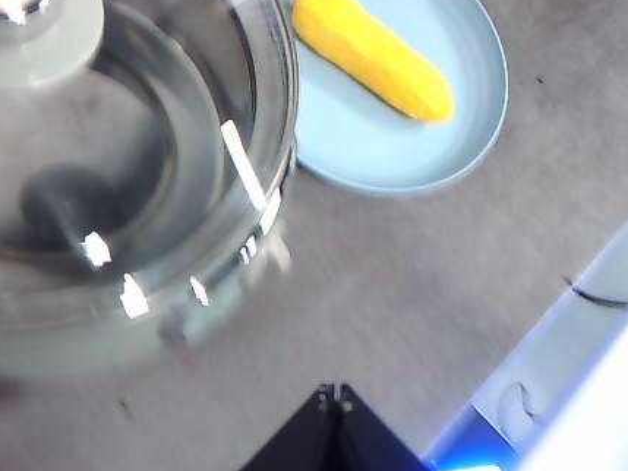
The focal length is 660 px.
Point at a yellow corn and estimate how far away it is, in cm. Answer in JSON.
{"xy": [334, 24], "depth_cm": 45.2}
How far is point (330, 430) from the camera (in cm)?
11.0
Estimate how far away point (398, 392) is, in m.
0.431
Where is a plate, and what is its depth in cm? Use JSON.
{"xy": [357, 141], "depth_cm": 46.6}
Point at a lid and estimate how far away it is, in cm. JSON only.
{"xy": [46, 34], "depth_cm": 25.1}
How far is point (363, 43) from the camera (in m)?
0.456
